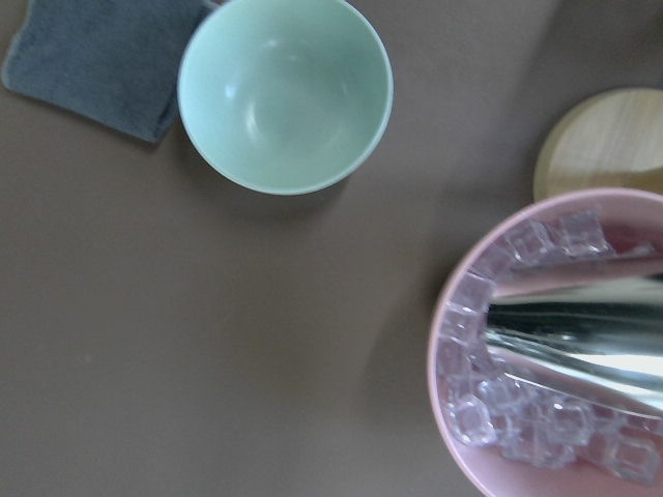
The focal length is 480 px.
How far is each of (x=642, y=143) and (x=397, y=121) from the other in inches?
7.32

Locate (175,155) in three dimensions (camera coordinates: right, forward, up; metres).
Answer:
(-0.118, 0.360, 0.068)

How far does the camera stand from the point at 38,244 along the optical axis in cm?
35.6

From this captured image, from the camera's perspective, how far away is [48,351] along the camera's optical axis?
1.169ft

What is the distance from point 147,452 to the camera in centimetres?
36.0

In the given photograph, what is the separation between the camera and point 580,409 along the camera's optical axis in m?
0.304

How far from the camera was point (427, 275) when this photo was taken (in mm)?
363

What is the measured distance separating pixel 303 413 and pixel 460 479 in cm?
13.1

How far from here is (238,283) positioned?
361 millimetres

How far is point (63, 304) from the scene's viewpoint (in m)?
0.357

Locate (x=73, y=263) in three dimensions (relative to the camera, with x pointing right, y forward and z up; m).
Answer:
(-0.194, 0.357, -0.012)

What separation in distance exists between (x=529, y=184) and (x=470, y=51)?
111 mm

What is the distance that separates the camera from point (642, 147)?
0.359 meters

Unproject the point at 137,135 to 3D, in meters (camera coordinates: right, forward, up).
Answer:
(-0.146, 0.358, 0.084)

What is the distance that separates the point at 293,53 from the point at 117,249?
197 millimetres

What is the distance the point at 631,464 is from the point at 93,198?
0.417 metres

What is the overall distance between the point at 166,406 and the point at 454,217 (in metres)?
0.259

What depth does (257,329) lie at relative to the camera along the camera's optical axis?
0.361m
